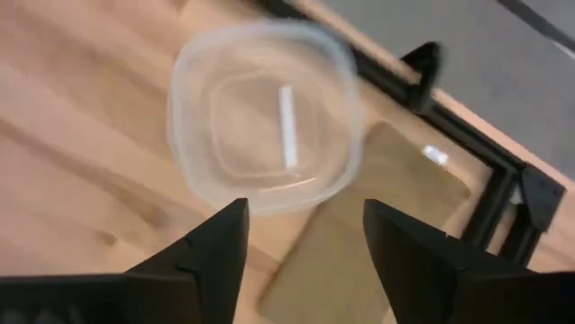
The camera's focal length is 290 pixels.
1. Let me know the depth of the spot at pixel (x=26, y=211).
[A] 14.4 cm [B] 48.5 cm [C] 26.4 cm
[C] 26.4 cm
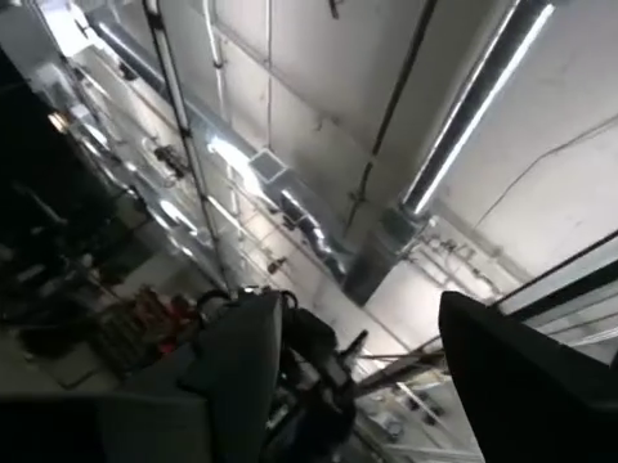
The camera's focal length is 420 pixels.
2. Let me know the depth of the spot at pixel (x=225, y=154).
[A] 634.6 cm [B] 346.1 cm
[B] 346.1 cm
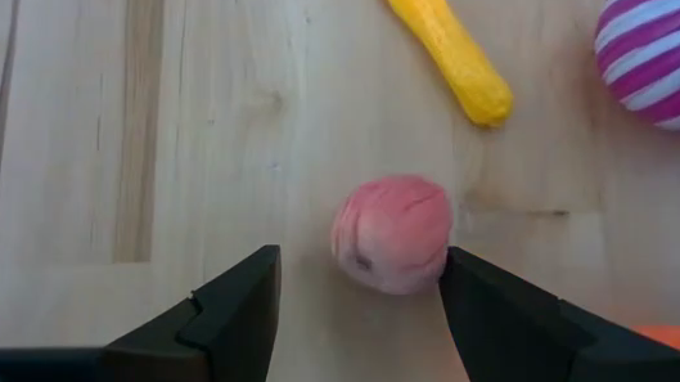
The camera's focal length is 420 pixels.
3. Let me know the depth of the spot at pixel (x=264, y=75).
[A] 18.8 cm [B] 29.1 cm [C] 7.9 cm [D] 12.2 cm
[D] 12.2 cm
